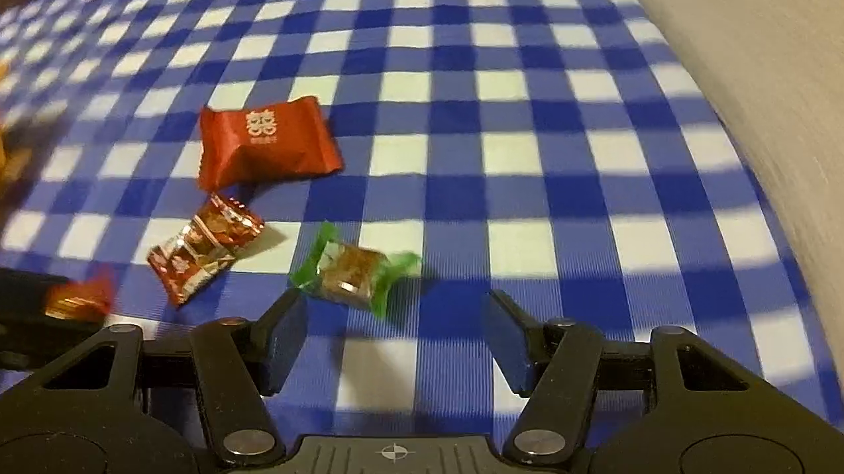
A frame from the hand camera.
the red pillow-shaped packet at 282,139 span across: 0.035m
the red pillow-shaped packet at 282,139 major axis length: 0.063m
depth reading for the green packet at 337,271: 0.183m
